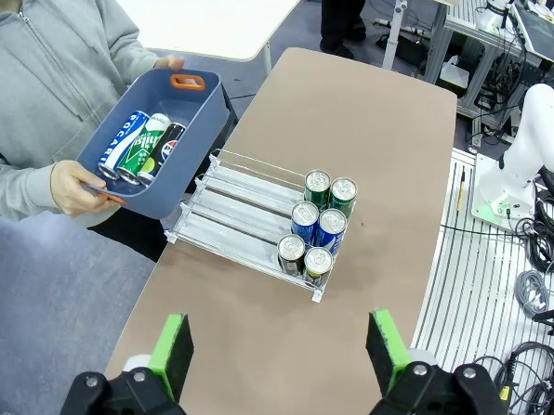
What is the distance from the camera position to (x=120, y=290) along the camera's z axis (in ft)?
5.302

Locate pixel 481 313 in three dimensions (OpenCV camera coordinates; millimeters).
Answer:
(556, 287, 761)

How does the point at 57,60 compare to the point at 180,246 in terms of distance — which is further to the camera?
the point at 180,246

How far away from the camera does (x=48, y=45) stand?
46.4cm

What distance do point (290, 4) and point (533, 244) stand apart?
4.192 feet

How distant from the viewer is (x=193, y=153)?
586 millimetres

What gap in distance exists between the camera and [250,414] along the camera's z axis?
0.584 m

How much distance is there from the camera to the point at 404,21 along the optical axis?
2.524 m

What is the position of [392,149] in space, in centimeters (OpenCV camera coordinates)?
(30.9, -15.8, 85.0)

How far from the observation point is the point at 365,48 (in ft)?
7.828

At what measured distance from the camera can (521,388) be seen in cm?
64.4

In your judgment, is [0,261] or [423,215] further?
[0,261]

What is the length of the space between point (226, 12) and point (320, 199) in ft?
3.321

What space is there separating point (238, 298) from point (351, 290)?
0.244 m

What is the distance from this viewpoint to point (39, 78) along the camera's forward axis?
0.473m

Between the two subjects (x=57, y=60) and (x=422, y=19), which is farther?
(x=422, y=19)

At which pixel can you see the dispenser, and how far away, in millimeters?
(237, 206), 790 millimeters

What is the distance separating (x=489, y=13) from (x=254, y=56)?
1.299 meters
